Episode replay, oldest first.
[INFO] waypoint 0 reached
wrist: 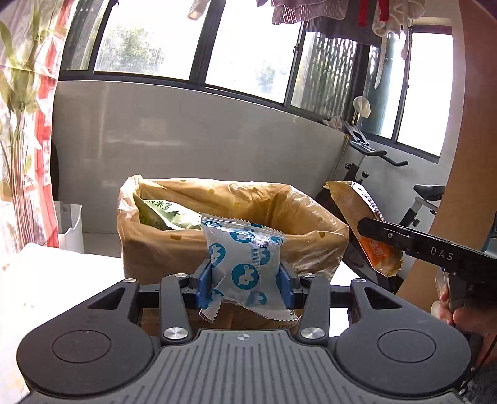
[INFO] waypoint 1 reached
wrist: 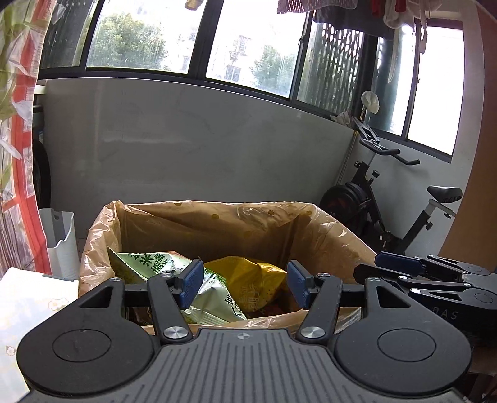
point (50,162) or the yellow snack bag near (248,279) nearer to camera The yellow snack bag near (248,279)
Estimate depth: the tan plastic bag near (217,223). Roughly 31.6 cm
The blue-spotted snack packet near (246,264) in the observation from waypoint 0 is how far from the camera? Roughly 13.1 cm
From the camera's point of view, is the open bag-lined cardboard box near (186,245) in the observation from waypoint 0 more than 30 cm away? Nope
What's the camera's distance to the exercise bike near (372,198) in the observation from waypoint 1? Roughly 140.8 cm
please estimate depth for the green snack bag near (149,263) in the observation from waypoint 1 Roughly 19.7 cm
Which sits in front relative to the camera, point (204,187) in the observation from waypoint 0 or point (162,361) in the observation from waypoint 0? Point (162,361) in the observation from waypoint 0
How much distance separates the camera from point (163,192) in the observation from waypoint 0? Roughly 37.7 cm
